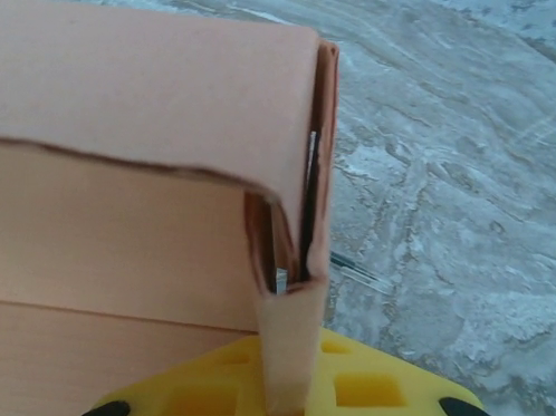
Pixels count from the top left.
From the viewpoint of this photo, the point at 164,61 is 7.7 centimeters away.
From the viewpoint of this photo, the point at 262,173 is 6.3 centimeters away.
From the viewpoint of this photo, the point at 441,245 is 33.7 centimeters away.
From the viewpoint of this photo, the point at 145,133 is 6.5 centimeters away.
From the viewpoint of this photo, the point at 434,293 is 31.7 centimeters away.
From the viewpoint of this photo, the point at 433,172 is 36.6 centimeters away.
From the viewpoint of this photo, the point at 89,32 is 8.0 centimeters away.
